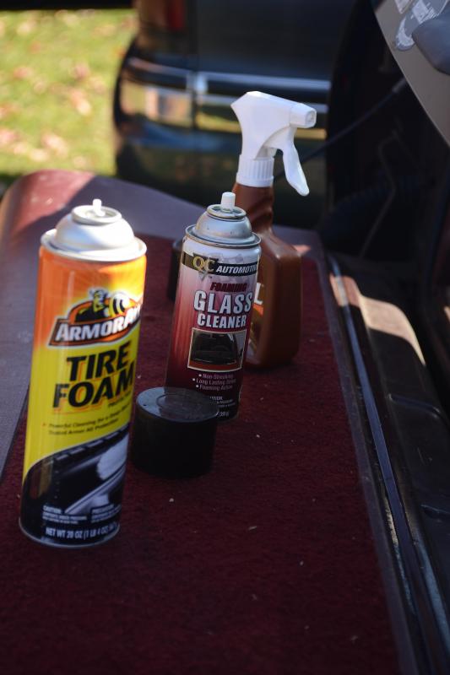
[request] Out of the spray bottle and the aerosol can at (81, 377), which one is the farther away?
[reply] spray bottle
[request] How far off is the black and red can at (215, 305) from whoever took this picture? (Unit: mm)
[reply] 1045
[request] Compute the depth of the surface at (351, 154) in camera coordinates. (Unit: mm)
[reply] 1737
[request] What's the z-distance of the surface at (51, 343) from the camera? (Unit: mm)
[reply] 871
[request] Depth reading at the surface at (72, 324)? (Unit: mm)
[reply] 861
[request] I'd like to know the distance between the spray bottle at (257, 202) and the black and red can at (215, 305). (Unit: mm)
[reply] 154
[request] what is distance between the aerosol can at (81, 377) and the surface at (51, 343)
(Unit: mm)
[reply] 29
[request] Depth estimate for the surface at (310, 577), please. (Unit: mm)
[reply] 920
